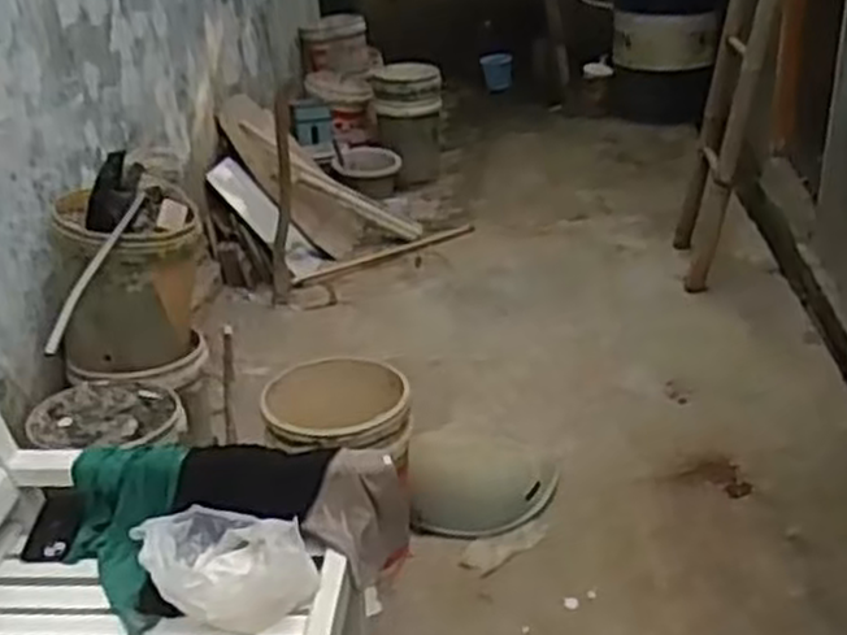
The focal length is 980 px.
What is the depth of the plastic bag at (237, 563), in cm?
153.7
